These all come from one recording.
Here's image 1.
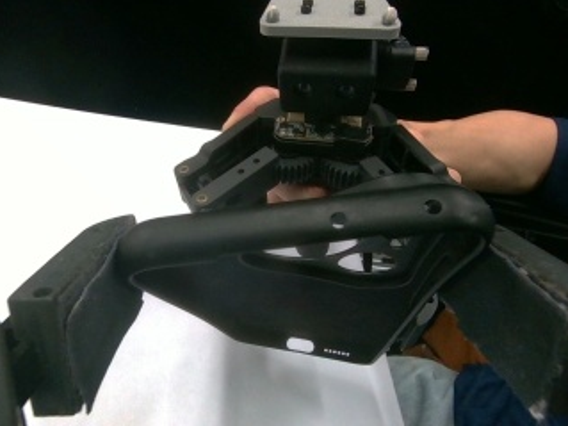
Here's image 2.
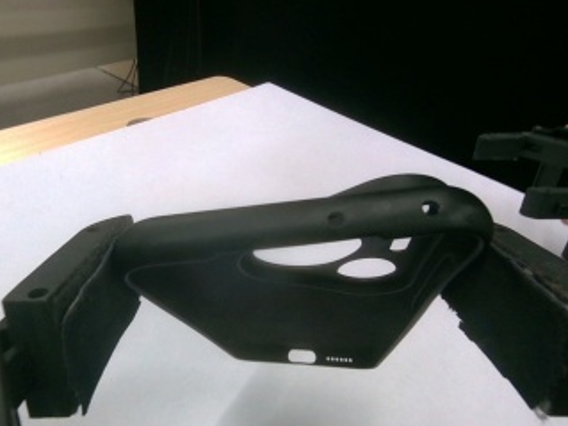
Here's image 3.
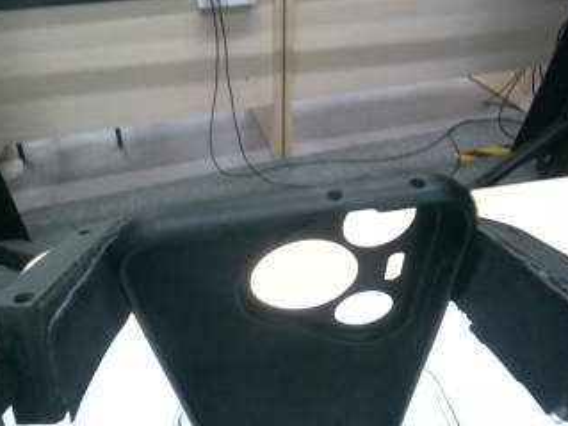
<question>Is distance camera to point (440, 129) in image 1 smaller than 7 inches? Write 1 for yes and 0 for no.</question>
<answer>0</answer>
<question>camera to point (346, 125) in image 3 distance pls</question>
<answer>71.9 inches.</answer>
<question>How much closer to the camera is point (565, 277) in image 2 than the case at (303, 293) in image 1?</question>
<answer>0.9 inches.</answer>
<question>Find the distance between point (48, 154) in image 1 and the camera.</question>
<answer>15.1 inches.</answer>
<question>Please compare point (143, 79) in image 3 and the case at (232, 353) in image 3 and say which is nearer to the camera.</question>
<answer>The case at (232, 353) in image 3.</answer>
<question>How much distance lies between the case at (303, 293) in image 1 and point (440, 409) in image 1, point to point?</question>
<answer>12.8 inches.</answer>
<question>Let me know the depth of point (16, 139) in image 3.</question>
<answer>47.9 inches.</answer>
